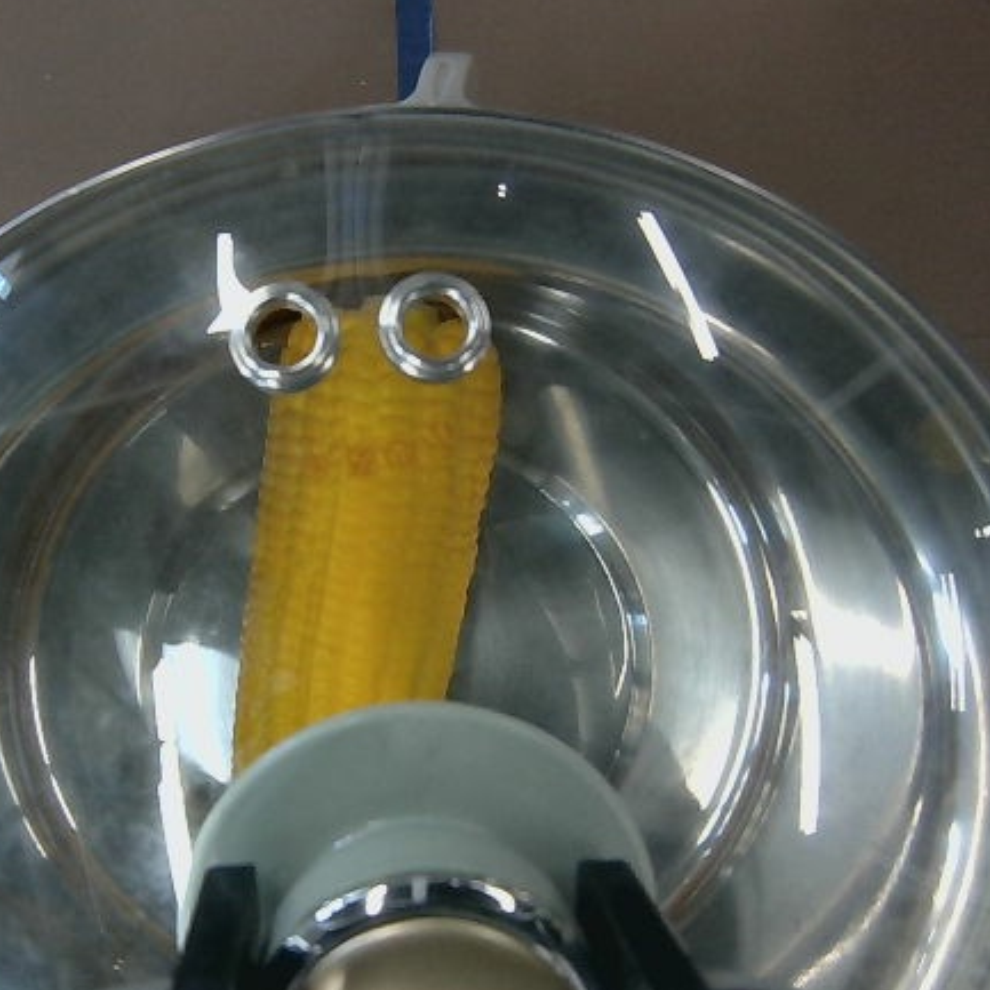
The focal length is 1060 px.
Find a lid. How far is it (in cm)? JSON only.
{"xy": [767, 563], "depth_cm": 25.6}
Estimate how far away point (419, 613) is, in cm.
22.4
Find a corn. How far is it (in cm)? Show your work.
Pixel: (380, 456)
Endpoints: (258, 529), (475, 560)
Size in pixels = sqrt((475 - 258)**2 + (560 - 529)**2) = 219 px
True size ~ 4.8 cm
Distance from the camera = focal length * true size / size in pixels = 1060 * 4.8 / 219 = 23.2 cm
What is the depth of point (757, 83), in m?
0.292
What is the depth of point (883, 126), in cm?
29.4
